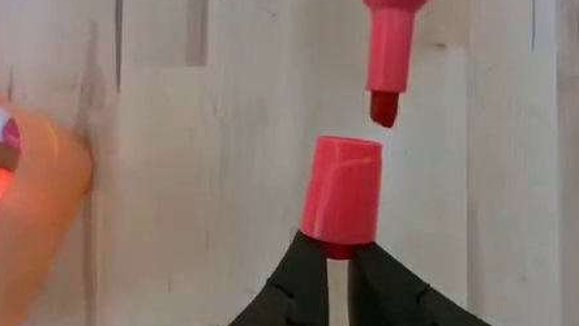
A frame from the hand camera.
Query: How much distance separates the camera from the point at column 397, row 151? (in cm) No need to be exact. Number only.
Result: 21
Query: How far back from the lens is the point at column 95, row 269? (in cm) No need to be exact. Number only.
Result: 21
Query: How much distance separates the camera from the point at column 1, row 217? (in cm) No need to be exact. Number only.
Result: 15
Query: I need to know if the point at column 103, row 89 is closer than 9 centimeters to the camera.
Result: no
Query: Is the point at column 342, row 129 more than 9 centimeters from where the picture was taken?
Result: yes
